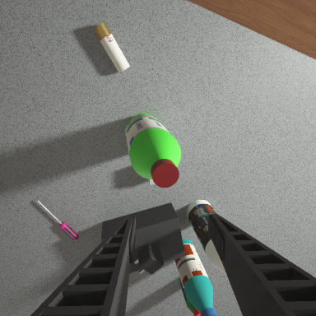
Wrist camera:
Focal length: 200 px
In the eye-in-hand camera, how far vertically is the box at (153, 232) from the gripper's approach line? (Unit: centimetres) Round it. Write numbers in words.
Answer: down: eighteen centimetres
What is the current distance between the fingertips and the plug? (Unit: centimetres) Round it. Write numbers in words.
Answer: thirty-two centimetres
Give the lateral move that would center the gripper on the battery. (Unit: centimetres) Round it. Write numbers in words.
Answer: left: seven centimetres
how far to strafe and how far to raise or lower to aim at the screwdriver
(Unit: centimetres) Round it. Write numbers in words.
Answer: left: twenty centimetres, down: seventeen centimetres
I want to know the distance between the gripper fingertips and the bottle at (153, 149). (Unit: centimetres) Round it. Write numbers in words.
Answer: fourteen centimetres
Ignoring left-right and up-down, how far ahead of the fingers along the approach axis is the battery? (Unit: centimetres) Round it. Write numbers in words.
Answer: twenty-four centimetres
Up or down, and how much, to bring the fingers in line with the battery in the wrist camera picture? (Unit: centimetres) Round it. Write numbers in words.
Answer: up: fifteen centimetres
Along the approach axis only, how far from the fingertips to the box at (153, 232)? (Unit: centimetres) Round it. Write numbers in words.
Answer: twenty-seven centimetres
